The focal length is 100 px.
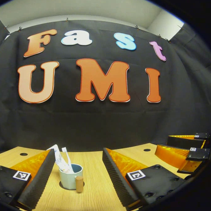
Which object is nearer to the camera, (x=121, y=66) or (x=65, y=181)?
(x=65, y=181)

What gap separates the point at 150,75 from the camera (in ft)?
2.468

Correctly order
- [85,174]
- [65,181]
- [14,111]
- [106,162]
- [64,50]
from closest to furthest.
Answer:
[106,162] → [65,181] → [85,174] → [14,111] → [64,50]

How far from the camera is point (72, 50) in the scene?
1.970ft

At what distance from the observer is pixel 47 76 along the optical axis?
1.778 feet

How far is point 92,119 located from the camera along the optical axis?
620 millimetres

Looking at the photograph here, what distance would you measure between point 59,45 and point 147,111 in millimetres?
879

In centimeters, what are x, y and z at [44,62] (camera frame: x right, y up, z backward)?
(-40.0, 35.5, -54.3)

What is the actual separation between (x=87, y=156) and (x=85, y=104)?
396mm

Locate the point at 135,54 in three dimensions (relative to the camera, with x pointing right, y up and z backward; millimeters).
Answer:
(287, 482, -730)

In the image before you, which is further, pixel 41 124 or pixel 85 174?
pixel 41 124

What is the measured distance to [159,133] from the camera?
2.500 ft

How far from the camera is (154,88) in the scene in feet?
2.464

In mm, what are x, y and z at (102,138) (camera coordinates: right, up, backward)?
(-10, -252, -645)

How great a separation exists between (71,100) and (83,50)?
0.431 metres

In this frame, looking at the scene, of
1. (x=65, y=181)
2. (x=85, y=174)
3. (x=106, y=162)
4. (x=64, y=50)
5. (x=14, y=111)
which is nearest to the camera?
(x=106, y=162)

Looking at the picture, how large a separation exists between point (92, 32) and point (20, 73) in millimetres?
718

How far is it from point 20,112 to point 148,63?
1115mm

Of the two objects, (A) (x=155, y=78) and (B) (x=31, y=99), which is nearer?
(B) (x=31, y=99)

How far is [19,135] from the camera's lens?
1.572 feet

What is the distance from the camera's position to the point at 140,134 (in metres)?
0.705

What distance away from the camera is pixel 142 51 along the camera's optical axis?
75.8 cm

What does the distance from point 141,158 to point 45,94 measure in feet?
2.523
